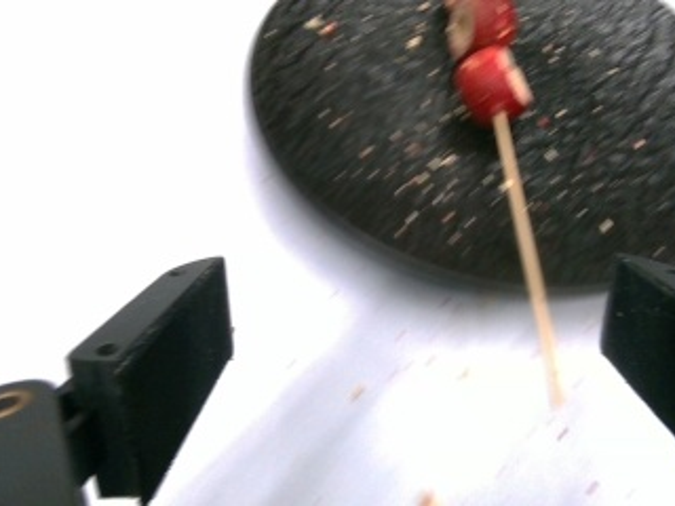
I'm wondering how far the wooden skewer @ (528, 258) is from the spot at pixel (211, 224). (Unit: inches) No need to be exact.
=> 5 inches
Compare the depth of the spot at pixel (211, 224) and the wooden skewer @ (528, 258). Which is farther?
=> The spot at pixel (211, 224)
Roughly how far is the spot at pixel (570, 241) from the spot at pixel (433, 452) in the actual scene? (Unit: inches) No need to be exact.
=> 3 inches
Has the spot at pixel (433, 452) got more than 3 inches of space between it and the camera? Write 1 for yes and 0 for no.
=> 1
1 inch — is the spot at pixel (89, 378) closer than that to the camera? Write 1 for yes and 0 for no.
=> 0
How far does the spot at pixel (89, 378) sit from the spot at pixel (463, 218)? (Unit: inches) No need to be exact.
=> 5 inches
